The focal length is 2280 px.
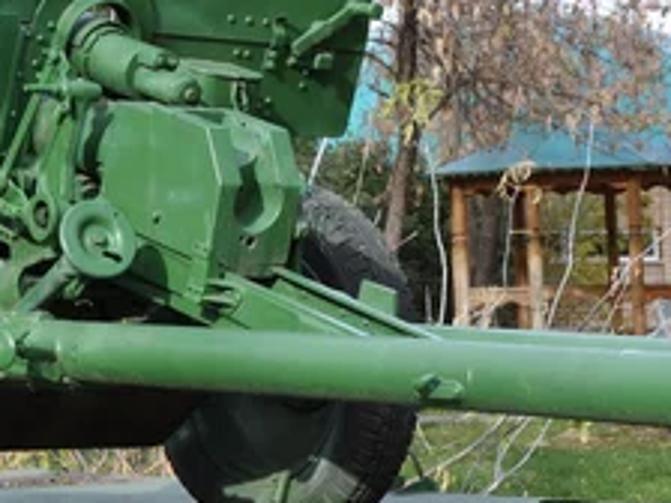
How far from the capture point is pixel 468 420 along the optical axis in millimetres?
17451

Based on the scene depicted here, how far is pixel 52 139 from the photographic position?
471cm

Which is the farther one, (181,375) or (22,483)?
(22,483)

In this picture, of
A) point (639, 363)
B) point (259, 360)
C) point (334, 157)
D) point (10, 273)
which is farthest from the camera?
point (334, 157)

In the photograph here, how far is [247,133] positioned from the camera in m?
4.53

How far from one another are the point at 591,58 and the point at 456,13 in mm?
2766

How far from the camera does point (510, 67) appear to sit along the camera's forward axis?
798 inches

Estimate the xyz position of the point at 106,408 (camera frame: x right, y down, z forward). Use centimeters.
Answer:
(-52, 36, 515)

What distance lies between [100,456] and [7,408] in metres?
6.54

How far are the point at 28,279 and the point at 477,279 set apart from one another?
85.5ft

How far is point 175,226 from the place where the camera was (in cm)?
437

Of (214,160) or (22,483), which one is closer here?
(214,160)

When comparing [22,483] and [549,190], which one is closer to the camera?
[22,483]

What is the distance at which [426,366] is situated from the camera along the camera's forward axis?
3509mm

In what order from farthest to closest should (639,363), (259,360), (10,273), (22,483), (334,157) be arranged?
(334,157) > (22,483) > (10,273) > (259,360) > (639,363)

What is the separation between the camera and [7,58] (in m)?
4.80

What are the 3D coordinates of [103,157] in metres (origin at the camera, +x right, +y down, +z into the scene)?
(-0.47, -0.19, 4.59)

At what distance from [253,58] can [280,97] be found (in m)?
0.11

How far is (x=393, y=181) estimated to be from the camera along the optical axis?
17635mm

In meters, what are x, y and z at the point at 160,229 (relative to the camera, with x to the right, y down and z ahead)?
(-0.34, -0.04, 4.39)

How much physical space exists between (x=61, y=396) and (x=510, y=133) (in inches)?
668

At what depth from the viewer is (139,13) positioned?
4925mm

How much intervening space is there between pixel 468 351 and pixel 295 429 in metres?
1.74
